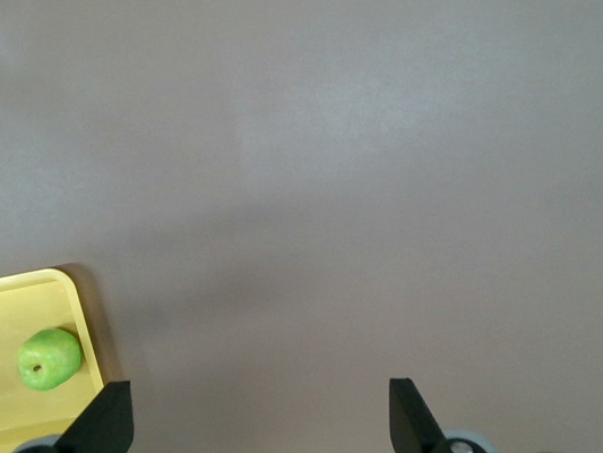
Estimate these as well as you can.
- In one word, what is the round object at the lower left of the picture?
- Apple
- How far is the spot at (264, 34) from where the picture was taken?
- ~57.7 cm
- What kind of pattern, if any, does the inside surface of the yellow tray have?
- Plain, with no pattern
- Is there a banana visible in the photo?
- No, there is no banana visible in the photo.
